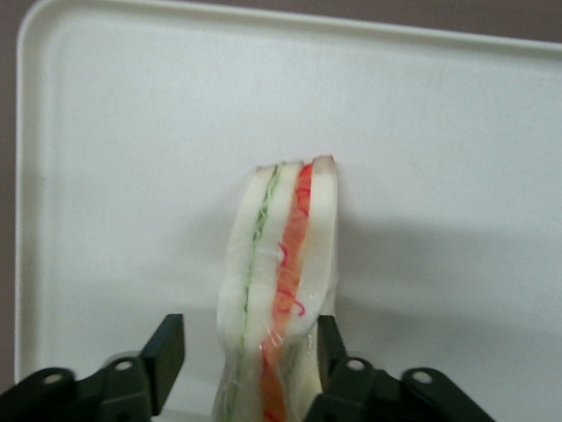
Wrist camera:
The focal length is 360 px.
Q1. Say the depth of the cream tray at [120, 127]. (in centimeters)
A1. 20.9 cm.

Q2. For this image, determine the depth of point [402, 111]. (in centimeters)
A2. 19.8 cm.

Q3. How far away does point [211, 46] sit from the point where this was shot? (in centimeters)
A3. 19.9 cm.

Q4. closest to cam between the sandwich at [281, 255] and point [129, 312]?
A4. The sandwich at [281, 255].

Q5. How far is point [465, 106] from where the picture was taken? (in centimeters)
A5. 19.5 cm.

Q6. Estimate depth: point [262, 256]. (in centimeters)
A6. 15.6 cm.

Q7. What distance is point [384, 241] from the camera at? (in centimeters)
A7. 20.8 cm.

